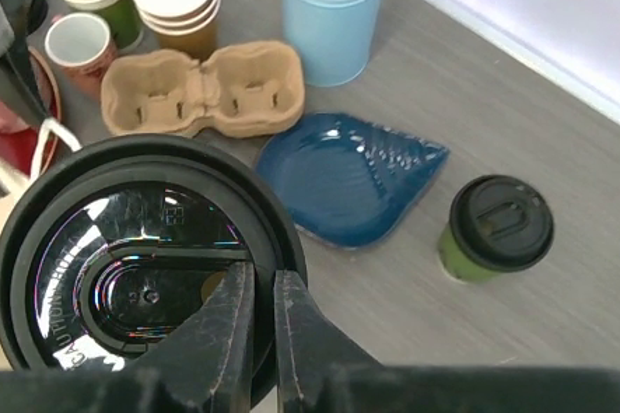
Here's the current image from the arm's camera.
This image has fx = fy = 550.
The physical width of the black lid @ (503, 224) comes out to 8.4 cm.
